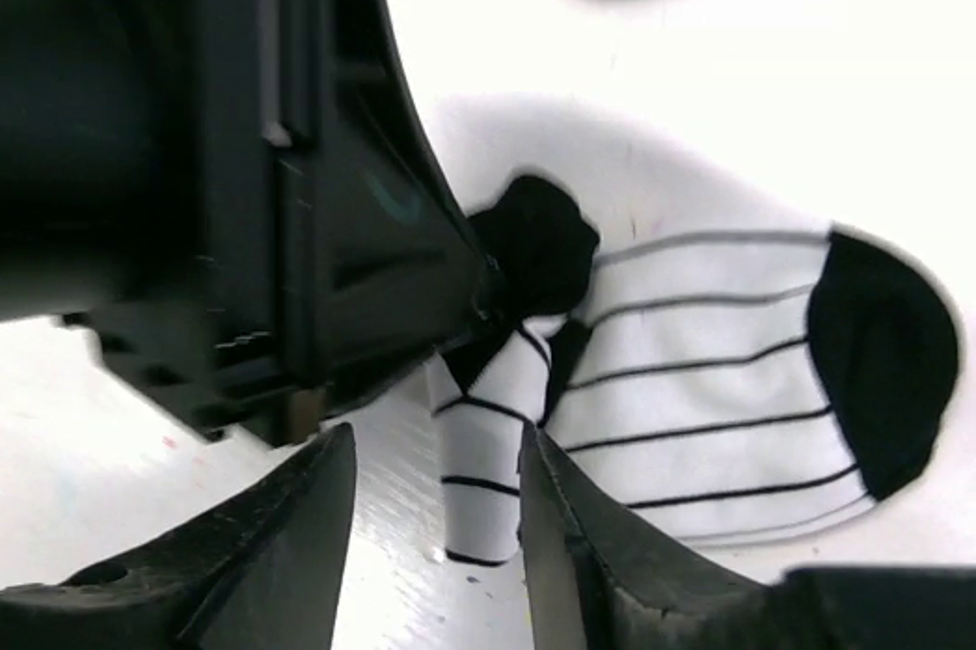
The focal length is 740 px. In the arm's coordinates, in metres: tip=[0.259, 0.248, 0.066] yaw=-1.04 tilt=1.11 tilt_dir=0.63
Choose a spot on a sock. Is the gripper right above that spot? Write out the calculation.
Sock: at (749, 373)
Where the gripper would land: (473, 463)
Gap right in the image ≈ 0.072 m
Gap up in the image ≈ 0.024 m
Image right, in the arm's axes = (cos(yaw), sin(yaw)) = (cos(-1.04), sin(-1.04)) = (0.506, -0.862)
Image up, in the arm's axes = (-sin(yaw), cos(yaw)) = (0.862, 0.506)
Move = gap right * image right + gap up * image up = 0.072 * (0.506, -0.862) + 0.024 * (0.862, 0.506) = (0.057, -0.050) m
Goal = tip + move = (0.259, 0.248) + (0.057, -0.050) = (0.316, 0.198) m
Distance to move = sqrt(0.057^2 + (-0.050)^2) = 0.076 m
Lined up (within 0.02 m)? 0.076 >= 0.02, so no
